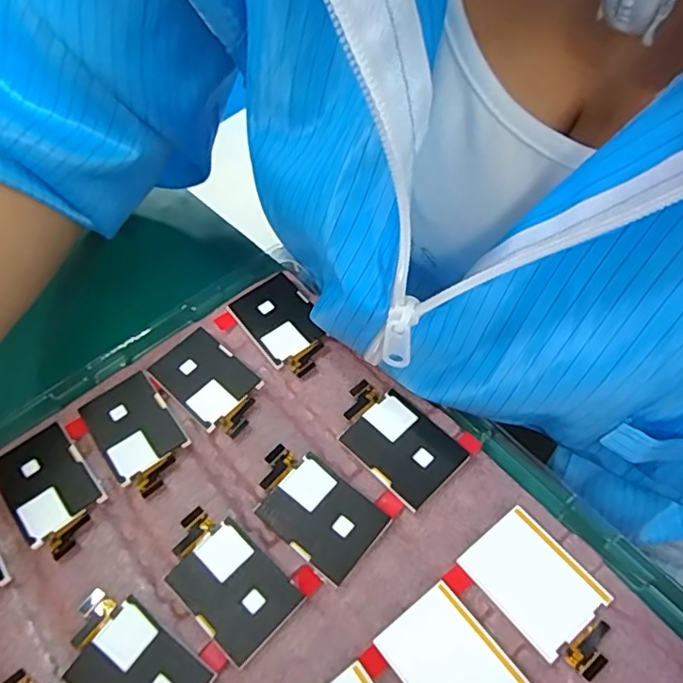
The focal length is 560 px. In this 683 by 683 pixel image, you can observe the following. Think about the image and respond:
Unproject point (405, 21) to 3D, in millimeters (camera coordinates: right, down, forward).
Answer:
(14, -69, 129)

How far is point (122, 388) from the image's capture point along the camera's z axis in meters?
0.266

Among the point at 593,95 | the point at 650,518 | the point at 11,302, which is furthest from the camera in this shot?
the point at 650,518

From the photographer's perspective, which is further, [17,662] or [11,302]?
[11,302]

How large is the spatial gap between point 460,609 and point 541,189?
15.1 cm

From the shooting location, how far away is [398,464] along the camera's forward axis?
23.7cm

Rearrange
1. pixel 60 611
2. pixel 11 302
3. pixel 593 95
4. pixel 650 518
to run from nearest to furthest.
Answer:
pixel 593 95, pixel 60 611, pixel 11 302, pixel 650 518

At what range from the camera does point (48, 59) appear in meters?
0.223

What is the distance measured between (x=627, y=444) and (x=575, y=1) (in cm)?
15.2

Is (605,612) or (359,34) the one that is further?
(605,612)

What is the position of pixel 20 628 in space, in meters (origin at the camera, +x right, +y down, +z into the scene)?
(-0.126, 0.113, 0.209)

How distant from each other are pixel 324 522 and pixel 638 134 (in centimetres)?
16.9

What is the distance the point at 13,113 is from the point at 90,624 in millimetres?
203

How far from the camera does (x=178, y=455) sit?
24.7 cm

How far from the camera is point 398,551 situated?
0.731 ft

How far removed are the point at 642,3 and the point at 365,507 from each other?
0.185m

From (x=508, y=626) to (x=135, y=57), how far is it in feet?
0.850

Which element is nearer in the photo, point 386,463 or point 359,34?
point 359,34

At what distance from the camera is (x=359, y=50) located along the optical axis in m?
0.128

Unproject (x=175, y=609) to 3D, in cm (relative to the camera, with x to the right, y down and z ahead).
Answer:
(-6.6, 10.6, 21.3)

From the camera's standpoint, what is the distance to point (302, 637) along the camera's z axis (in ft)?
0.677

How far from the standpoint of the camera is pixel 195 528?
22.6cm

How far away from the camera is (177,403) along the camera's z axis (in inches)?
10.39
